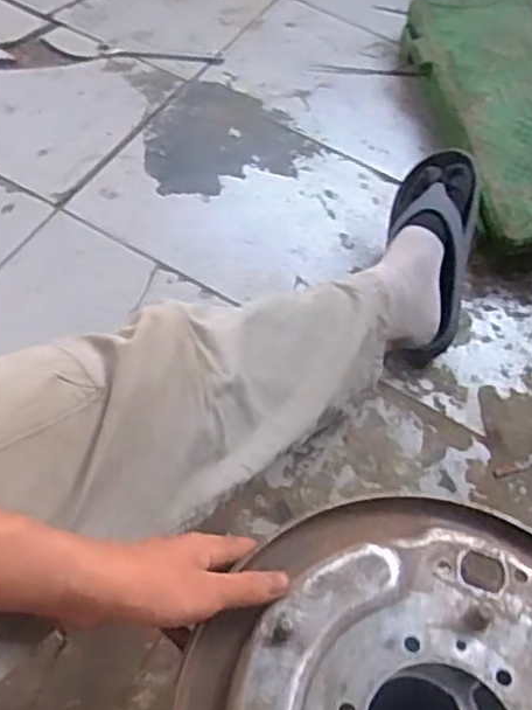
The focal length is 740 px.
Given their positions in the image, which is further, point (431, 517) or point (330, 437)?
point (330, 437)

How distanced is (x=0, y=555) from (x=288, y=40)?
101.2 cm

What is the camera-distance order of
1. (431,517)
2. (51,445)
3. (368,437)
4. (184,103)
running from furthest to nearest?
(184,103) > (368,437) > (431,517) > (51,445)

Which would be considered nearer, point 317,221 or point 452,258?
point 452,258

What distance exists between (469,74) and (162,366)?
74.8 centimetres

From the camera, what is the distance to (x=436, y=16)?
1.10 metres

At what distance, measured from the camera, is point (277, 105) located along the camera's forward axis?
1088 mm

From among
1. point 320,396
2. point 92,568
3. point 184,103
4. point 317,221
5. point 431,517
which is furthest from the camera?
point 184,103

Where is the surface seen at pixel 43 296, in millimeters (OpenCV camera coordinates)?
(-265, -70, 880)

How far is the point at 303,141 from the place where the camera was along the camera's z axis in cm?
105.9

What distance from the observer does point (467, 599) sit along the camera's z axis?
0.47 m

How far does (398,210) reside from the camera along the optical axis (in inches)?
35.72

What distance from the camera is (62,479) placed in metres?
0.44

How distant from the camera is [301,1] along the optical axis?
1.23 metres

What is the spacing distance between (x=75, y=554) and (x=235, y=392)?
21.2 centimetres

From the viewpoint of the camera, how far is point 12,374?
44.9 centimetres

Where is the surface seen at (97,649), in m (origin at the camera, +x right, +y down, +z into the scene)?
(-0.155, 0.271, 0.677)

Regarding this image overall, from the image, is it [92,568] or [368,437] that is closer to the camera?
[92,568]

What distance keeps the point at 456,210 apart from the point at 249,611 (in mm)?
555

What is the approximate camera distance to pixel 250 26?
1.18 m

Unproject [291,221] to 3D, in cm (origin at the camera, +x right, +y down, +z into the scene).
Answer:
(3.3, -17.6, 98.0)

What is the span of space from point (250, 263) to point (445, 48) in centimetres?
42.6

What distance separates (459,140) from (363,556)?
2.234ft
